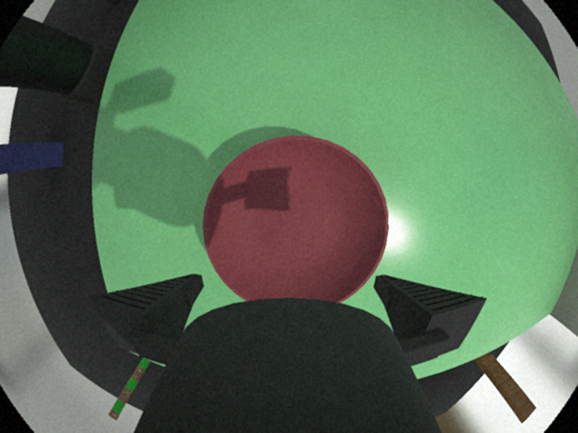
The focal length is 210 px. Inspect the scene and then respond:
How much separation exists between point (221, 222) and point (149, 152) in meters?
0.107

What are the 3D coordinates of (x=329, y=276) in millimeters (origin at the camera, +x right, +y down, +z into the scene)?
(37, 55, 182)

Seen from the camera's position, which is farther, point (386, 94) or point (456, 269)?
point (456, 269)

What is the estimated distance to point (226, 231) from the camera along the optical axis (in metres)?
0.167

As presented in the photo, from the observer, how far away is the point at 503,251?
0.654ft

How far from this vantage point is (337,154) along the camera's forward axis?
5.68 inches

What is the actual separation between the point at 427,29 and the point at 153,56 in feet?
1.017

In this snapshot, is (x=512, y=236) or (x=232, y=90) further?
(x=512, y=236)

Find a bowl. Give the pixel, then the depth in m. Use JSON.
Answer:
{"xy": [295, 221], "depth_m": 0.179}

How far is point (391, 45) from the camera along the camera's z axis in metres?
0.142

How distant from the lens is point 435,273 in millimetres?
201

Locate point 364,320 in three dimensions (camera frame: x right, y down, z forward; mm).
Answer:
(16, 22, 39)

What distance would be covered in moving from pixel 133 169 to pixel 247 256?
0.494 ft

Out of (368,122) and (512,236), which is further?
(512,236)

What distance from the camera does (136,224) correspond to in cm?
18.2

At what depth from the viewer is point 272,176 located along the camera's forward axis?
166 millimetres

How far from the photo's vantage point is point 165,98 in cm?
15.4

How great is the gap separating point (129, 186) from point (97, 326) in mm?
2707
